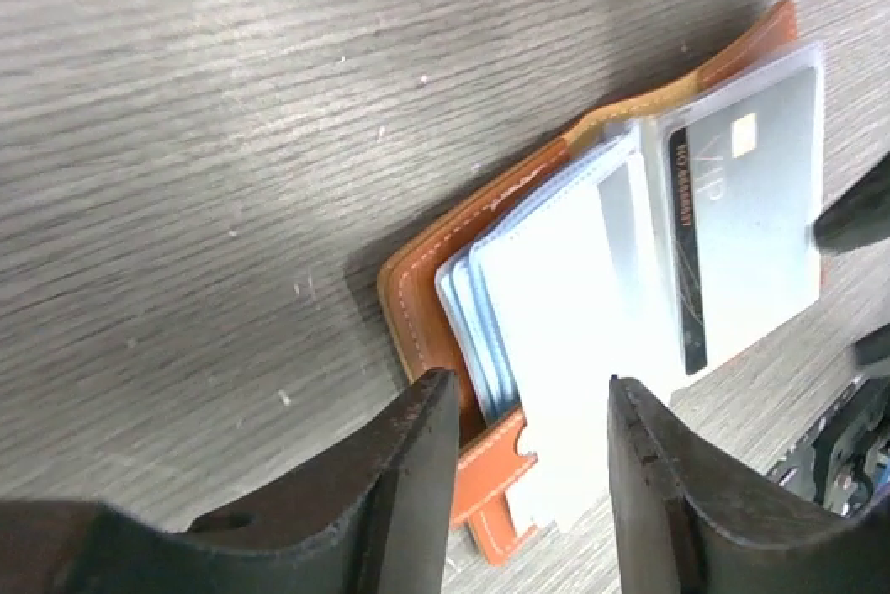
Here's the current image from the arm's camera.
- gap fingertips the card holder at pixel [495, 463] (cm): 3
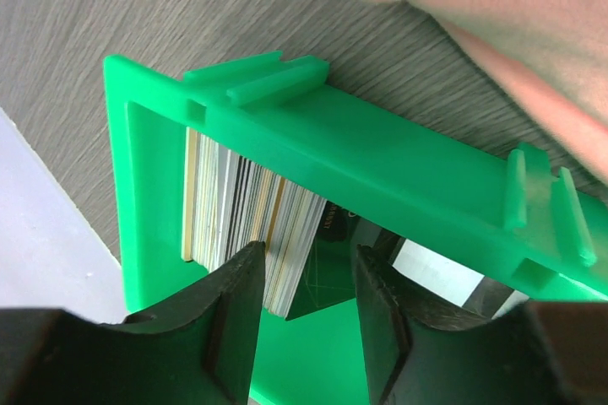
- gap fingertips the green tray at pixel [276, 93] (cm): 6
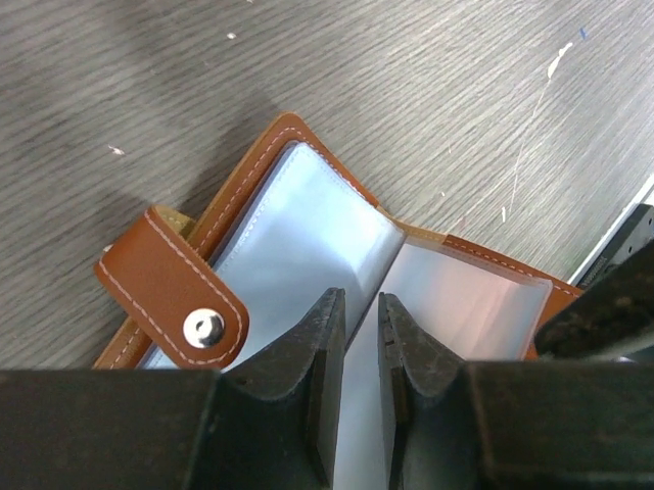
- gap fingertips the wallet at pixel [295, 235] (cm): 3
